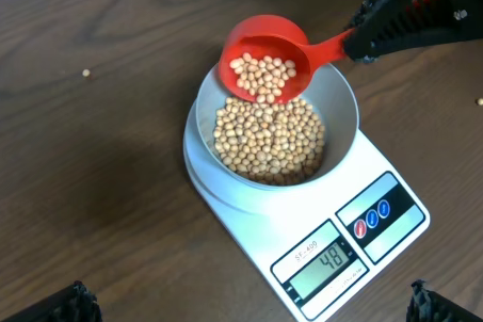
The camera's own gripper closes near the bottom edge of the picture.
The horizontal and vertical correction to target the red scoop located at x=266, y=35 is 0.008 m to the right and 0.062 m up.
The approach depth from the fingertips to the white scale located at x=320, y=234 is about 0.173 m.
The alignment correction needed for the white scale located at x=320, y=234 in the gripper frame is 0.055 m to the right and 0.091 m down.
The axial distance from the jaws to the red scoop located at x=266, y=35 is 0.179 m.
